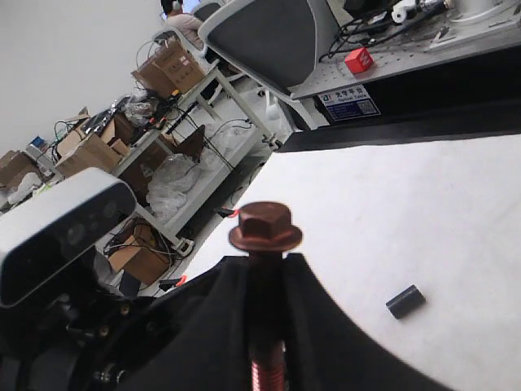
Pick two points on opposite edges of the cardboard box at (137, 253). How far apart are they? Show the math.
Actual span: about 32.0 cm
Endpoints: (124, 242), (161, 274)
Span in the image = sqrt((161 - 124)^2 + (274 - 242)^2) = 49 px
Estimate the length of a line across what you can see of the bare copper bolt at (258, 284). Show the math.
Actual span: about 4.4 cm
Endpoints: (250, 358), (269, 202)
Span in the image = sqrt((269 - 250)^2 + (358 - 202)^2) = 157 px
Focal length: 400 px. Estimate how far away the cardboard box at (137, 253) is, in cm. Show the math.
Depth = focal length * actual span / span in the image = 400 * 32.0 / 49 = 261.2 cm
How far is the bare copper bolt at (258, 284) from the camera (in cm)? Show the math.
Depth = focal length * actual span / span in the image = 400 * 4.4 / 157 = 11.2 cm
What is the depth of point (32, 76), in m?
3.26
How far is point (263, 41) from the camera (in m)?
1.17
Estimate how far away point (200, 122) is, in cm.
333.4
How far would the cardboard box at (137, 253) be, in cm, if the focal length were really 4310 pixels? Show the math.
Depth = focal length * actual span / span in the image = 4310 * 32.0 / 49 = 2814.7 cm
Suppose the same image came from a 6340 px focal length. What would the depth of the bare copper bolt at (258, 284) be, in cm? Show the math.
Depth = focal length * actual span / span in the image = 6340 * 4.4 / 157 = 177.7 cm
